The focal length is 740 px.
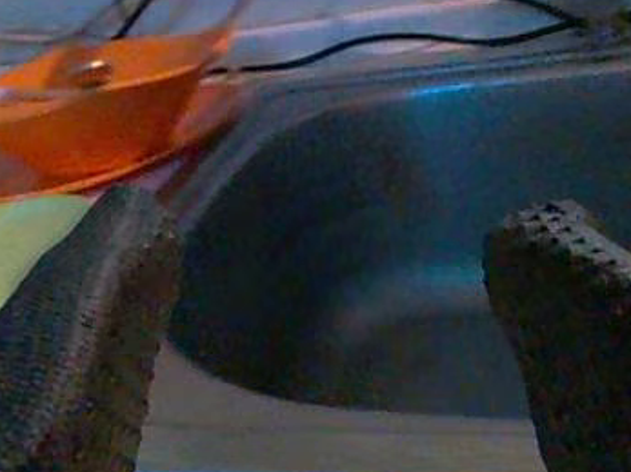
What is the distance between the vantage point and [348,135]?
0.51 metres

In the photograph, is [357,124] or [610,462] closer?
[610,462]

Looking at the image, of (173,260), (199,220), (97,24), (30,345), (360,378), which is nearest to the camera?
(30,345)

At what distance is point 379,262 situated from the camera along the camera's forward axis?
538mm

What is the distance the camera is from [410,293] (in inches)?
21.34

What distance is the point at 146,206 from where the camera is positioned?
0.10m

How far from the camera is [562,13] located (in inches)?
20.60

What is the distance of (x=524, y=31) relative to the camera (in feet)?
1.77

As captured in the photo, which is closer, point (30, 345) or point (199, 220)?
point (30, 345)

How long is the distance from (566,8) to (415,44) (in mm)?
113

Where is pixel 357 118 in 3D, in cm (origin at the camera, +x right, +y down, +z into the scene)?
(2.8, -8.2, 50.8)

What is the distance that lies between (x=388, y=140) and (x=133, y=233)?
43.8cm

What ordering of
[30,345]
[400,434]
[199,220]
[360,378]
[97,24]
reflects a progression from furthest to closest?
[97,24] → [360,378] → [199,220] → [400,434] → [30,345]

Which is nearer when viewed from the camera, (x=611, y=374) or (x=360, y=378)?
(x=611, y=374)

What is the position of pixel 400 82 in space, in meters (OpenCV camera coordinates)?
(0.061, -0.111, 0.521)

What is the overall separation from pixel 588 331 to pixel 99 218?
0.190ft

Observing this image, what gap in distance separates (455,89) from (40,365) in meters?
0.47

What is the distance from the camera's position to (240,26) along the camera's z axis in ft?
1.95

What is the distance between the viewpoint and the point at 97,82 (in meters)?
0.39

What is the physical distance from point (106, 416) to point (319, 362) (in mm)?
428

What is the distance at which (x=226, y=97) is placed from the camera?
465 mm

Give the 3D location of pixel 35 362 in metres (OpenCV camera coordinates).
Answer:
(-0.025, 0.011, 0.065)

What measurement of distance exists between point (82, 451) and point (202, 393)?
16.5 cm
